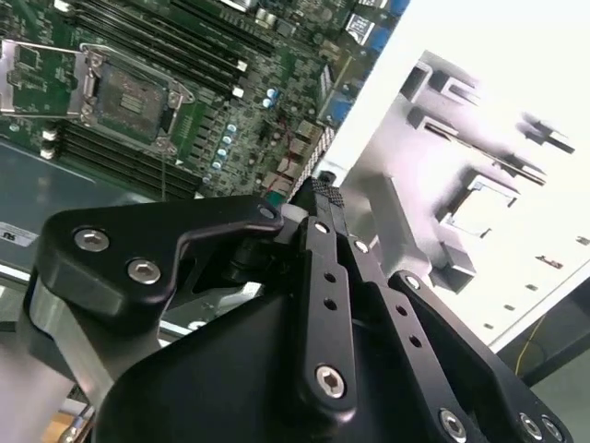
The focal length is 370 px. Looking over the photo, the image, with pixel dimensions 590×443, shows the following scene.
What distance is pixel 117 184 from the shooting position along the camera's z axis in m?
0.377

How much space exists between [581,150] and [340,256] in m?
0.366

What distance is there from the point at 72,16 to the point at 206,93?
118 millimetres

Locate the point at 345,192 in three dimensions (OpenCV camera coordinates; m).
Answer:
(0.054, -0.028, 0.387)

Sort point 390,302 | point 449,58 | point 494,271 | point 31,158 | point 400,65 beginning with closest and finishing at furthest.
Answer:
point 390,302 → point 400,65 → point 449,58 → point 31,158 → point 494,271

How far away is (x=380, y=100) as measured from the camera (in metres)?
0.176

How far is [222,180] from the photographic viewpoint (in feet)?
1.221

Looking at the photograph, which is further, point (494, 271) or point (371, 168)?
point (494, 271)

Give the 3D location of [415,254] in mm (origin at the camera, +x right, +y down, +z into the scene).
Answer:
(88, 26, 265)

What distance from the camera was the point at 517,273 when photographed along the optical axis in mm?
444

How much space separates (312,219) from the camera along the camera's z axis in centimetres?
12.6

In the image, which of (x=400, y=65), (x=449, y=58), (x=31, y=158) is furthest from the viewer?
(x=31, y=158)

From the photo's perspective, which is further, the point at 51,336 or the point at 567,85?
the point at 567,85

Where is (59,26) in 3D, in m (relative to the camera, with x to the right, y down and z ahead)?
(-0.196, -0.161, 0.302)

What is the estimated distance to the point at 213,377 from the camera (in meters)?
0.064

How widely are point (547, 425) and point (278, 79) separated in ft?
0.977

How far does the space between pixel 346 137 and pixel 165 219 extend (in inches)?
4.74

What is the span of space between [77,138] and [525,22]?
41.6 cm

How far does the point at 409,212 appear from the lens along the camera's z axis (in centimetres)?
39.7

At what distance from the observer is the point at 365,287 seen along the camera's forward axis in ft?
0.349

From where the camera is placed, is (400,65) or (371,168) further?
(371,168)

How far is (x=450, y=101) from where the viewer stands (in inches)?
13.12

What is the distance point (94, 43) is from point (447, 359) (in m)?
0.351
